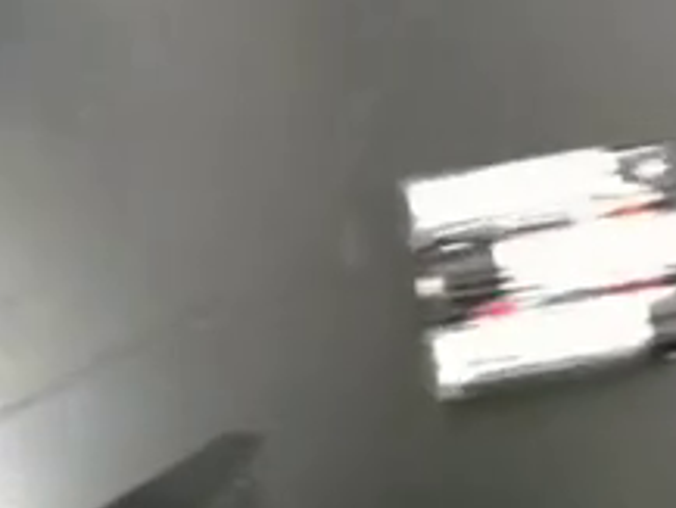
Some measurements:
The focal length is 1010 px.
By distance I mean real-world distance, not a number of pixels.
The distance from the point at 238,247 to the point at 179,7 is 5.2 cm.
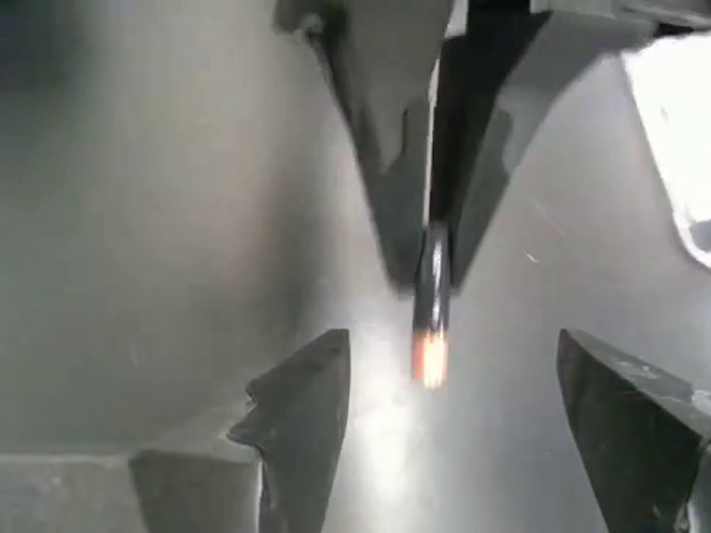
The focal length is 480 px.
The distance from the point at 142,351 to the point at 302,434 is 18.3 cm.
